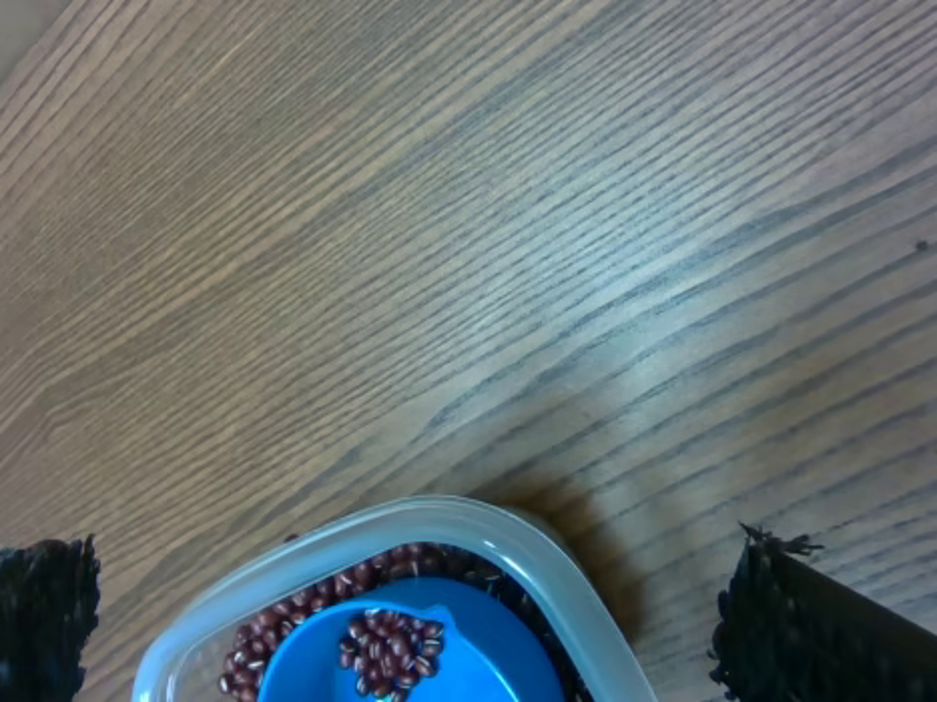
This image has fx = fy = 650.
[request] how much do we shift the wrist sideways to center the fingers on the blue scoop
[reply] right: 1.9cm
[request] Seen from my wrist camera, is the blue scoop above or below my line, and how far?
[reply] down: 7.5cm
[request] If the hand keeps moving straight where it points, how far until the fingertips are level with the blue scoop?
[reply] 4.6cm
